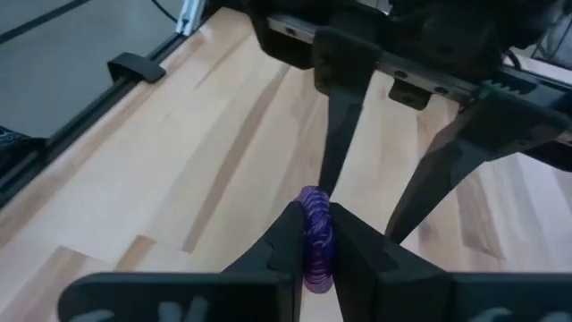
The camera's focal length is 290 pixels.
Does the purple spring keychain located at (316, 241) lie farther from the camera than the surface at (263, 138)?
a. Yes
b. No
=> b. No
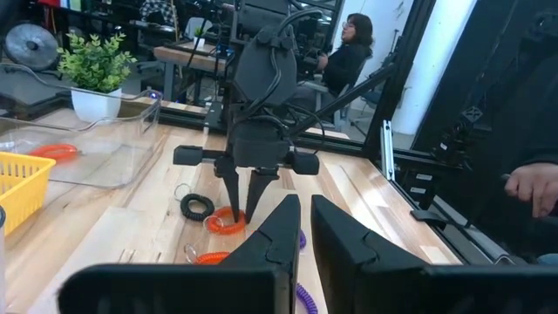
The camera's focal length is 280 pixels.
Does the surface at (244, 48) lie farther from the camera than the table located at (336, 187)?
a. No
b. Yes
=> a. No
